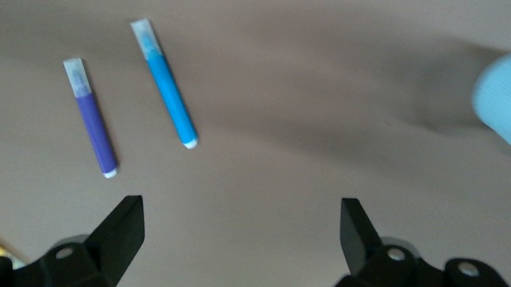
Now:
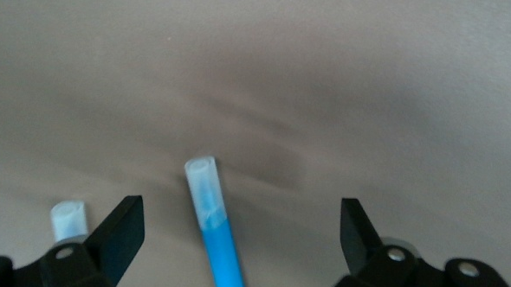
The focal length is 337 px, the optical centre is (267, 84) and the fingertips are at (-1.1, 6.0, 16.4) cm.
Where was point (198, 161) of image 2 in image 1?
[138, 21]
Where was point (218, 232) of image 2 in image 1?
[156, 61]
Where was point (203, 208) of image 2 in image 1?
[144, 46]
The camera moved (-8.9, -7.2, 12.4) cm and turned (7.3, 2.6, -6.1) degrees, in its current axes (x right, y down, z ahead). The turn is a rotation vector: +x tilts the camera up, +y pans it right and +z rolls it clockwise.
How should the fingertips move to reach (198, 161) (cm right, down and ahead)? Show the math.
Same point in image 1: (138, 21)
Lens distortion: small
With the camera's turn undone = (138, 21) rotated by (-7.3, -2.6, 6.1) degrees = (128, 50)
Shift in y = 50 - 161 = -111 px
Pixels from centre = 50 - 84 = -34 px
Depth = (focal length * move down - pixels from centre * move ahead) / shift = (337 * (-7.2) - (-34) * 12.4) / (-111) = (-2426.4 - (-421.6)) / (-111) = -2004.8 / (-111) = 18.1 cm
Right of the camera = (x - centre x) * depth / focal length = (198 - 267) * 18.1 / 337 = -3.7 cm
Down from the camera = (y - centre y) * depth / focal length = (161 - 84) * 18.1 / 337 = 4.1 cm
From the fingertips = (right, down, depth) - fingertips = (-3.7, 4.1, 18.1) - (-1.1, 6.0, 16.4) = (-2.6, -1.9, 1.7) cm
Would closing now pinch that exact spot? no
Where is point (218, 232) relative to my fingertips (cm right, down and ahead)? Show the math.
Same point in image 1: (156, 61)
Lens distortion: small
With the camera's turn undone = (156, 61) rotated by (-7.3, -2.6, 6.1) degrees = (140, 91)
Shift in y = 91 - 232 = -141 px
Pixels from centre = 91 - 84 = 7 px
Depth = (focal length * move down - pixels from centre * move ahead) / shift = (337 * (-7.2) - 7 * 12.4) / (-141) = (-2426.4 - 86.8) / (-141) = -2513.2 / (-141) = 17.8 cm
Right of the camera = (x - centre x) * depth / focal length = (218 - 267) * 17.8 / 337 = -2.6 cm
Down from the camera = (y - centre y) * depth / focal length = (232 - 84) * 17.8 / 337 = 7.8 cm
From the fingertips = (right, down, depth) - fingertips = (-2.6, 7.8, 17.8) - (-1.1, 6.0, 16.4) = (-1.5, 1.8, 1.4) cm
Would closing now pinch that exact spot? no
